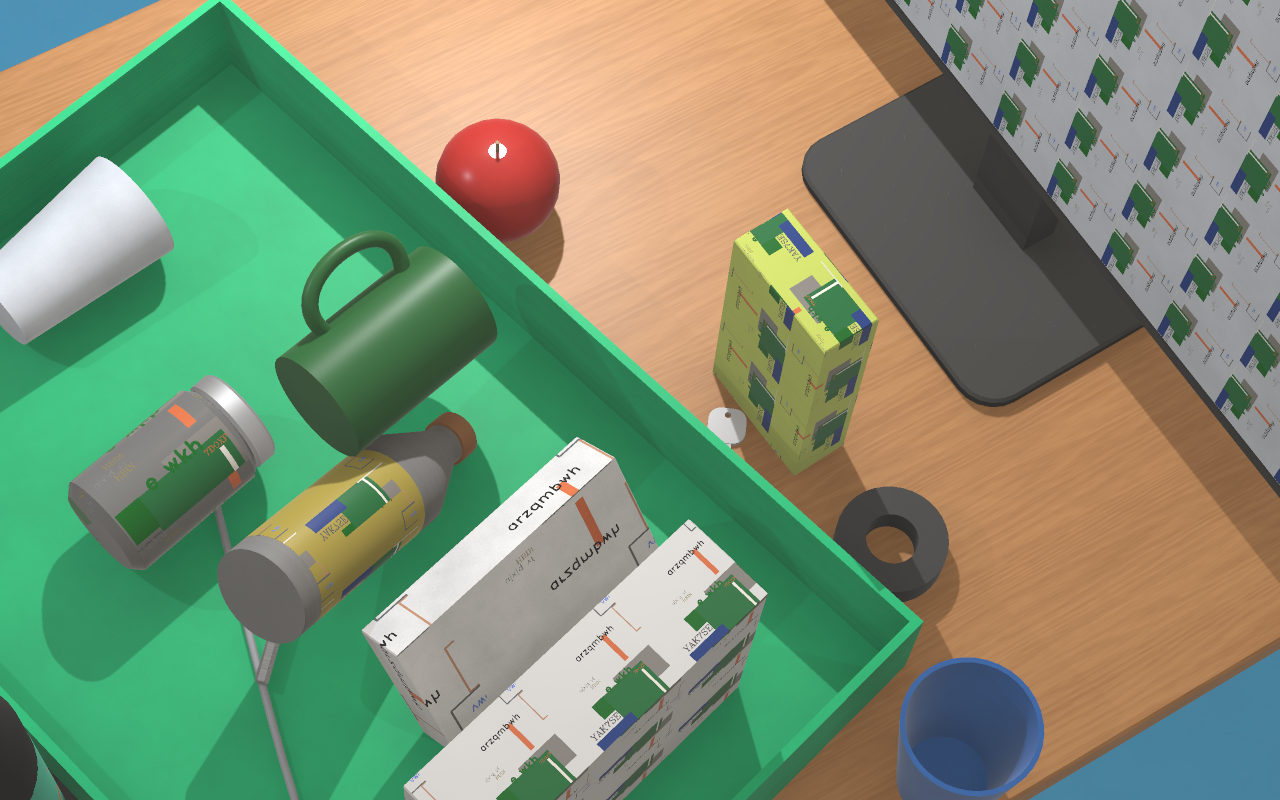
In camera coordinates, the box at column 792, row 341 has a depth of 141cm.
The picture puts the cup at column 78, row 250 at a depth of 150cm.
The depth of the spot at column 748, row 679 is 147cm.
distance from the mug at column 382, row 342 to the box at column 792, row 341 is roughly 23cm
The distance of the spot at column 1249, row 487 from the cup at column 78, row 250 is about 73cm.
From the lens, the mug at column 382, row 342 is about 142cm away.
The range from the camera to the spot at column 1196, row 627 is 150cm.
